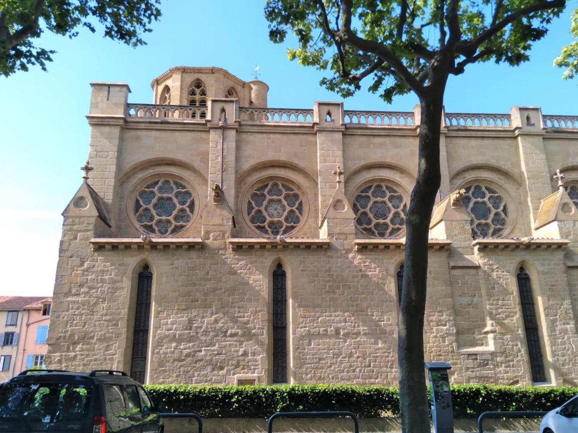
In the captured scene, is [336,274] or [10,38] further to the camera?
[336,274]

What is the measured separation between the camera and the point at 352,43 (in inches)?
351

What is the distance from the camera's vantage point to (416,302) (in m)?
7.39

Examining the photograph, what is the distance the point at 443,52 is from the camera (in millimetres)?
8294

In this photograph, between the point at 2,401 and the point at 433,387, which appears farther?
the point at 433,387

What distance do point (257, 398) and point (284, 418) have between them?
865 mm

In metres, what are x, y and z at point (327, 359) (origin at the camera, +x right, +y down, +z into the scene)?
(1.19, 4.39, 14.11)

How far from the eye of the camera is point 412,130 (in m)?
19.3

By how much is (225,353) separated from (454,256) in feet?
26.9

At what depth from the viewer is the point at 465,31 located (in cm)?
1047

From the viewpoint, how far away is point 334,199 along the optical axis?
1607 centimetres

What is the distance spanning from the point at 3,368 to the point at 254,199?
39.4m

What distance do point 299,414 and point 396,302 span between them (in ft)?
23.3

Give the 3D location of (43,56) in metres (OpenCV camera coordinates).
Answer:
(-5.48, -3.58, 10.33)

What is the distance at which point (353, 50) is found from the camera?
34.9 ft

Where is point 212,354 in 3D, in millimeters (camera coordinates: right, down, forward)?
(-2300, 4170, 13933)

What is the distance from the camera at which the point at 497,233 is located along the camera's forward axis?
18.7 meters

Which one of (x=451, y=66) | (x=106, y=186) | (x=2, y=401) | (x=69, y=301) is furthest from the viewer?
(x=106, y=186)

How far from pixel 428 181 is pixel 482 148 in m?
13.2

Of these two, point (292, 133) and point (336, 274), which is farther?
point (292, 133)

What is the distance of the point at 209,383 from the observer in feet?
45.0

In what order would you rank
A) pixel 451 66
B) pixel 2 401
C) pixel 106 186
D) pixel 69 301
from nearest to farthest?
pixel 2 401 < pixel 451 66 < pixel 69 301 < pixel 106 186

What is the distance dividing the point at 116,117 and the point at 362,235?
10.8 m
